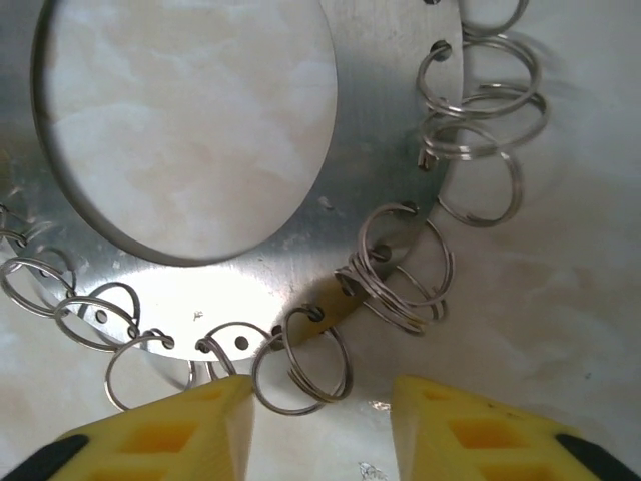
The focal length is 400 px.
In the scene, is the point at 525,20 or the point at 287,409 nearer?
the point at 525,20

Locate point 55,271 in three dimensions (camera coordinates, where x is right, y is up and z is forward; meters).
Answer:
(-0.083, -0.008, 0.122)

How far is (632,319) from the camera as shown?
8.4cm

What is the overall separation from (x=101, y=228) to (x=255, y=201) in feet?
0.164

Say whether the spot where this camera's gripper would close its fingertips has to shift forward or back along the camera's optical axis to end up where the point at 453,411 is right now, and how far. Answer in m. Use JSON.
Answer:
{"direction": "back", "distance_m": 0.022}

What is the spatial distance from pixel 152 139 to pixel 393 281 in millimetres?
74

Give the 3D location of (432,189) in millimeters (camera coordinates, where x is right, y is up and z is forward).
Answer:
(25, 12, 89)

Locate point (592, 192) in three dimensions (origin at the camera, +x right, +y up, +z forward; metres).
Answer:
(0.057, 0.011, 0.082)

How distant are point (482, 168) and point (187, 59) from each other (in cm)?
7.7

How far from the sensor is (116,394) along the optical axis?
0.124 metres

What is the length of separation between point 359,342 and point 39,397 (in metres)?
0.114

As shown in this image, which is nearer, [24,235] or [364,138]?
[364,138]

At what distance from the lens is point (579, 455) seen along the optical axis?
0.058 meters

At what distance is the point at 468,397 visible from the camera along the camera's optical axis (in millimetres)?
77

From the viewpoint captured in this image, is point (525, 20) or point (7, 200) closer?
point (525, 20)

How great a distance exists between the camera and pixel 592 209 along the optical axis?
0.271ft

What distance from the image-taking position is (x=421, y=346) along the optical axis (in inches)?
3.80

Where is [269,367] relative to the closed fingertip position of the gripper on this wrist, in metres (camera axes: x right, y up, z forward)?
(-0.015, 0.002, 0.015)

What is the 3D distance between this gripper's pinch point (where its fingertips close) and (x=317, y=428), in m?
0.021

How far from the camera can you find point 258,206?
0.102m

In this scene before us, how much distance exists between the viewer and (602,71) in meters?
0.078

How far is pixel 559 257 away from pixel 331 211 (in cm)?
5.2

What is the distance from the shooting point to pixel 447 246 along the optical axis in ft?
0.299

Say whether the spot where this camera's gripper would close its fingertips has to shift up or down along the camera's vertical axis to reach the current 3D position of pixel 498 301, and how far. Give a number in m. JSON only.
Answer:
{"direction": "up", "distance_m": 0.022}

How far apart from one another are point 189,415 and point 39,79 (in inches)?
4.14
